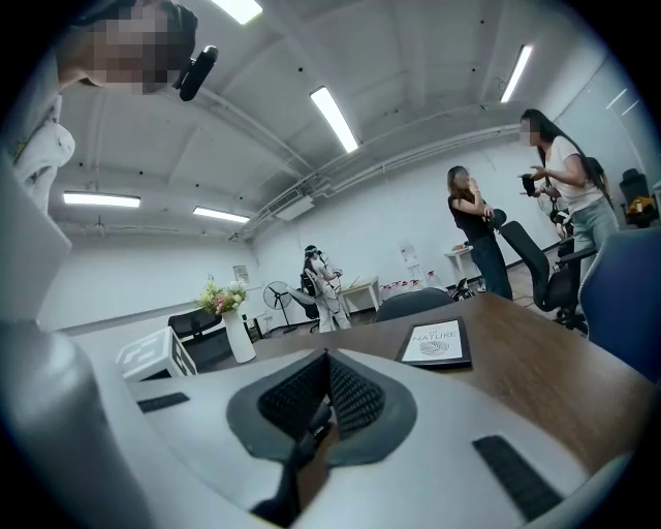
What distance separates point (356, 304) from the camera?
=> Its depth is about 3.46 meters.
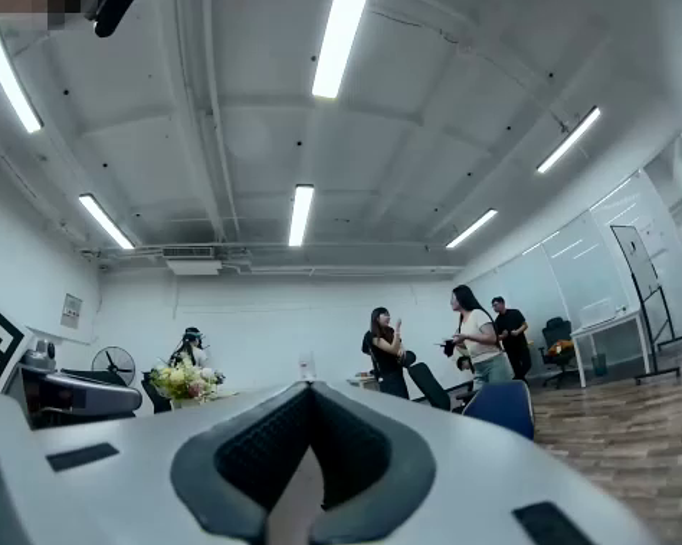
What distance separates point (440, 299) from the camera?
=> Its depth is about 4.86 meters.
